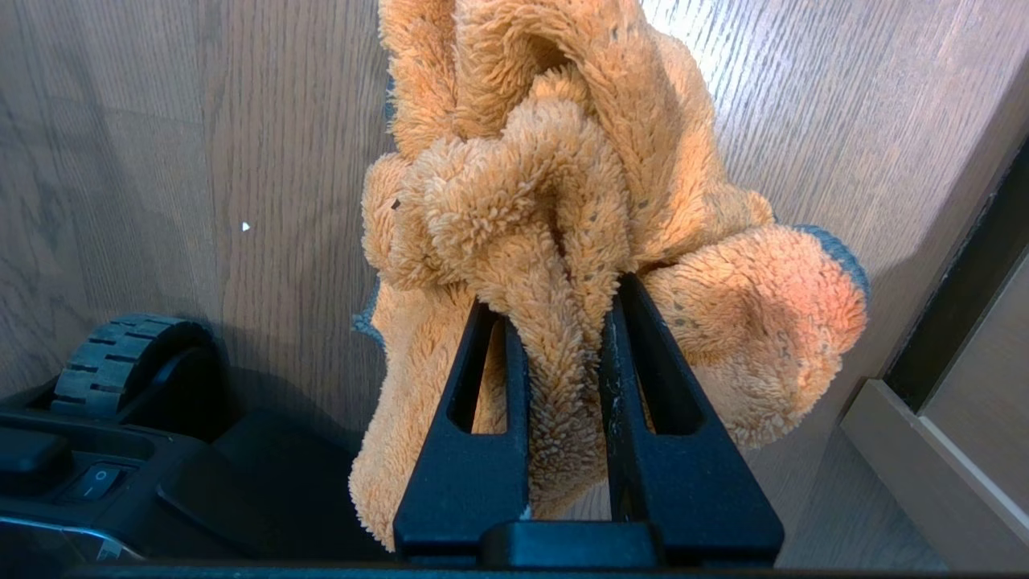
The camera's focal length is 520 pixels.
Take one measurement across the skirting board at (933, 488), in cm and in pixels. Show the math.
Actual size ≈ 5.5 cm
Edge pixels: (908, 515), (965, 456)
Apparent size = √((965 - 908)² + (515 - 456)²) = 82 px
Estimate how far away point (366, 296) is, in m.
0.43
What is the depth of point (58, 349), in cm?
48.2
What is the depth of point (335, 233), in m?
0.40
